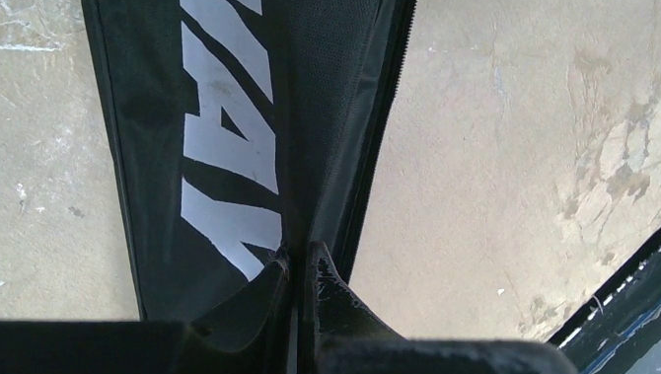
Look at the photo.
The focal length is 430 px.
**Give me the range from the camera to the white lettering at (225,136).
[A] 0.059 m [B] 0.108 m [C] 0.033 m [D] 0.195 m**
[D] 0.195 m

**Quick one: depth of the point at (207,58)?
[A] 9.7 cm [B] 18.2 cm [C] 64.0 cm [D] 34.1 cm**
[B] 18.2 cm

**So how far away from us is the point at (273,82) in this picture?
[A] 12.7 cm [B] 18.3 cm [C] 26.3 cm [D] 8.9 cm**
[B] 18.3 cm

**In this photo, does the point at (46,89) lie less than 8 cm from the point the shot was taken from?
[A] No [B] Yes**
[A] No

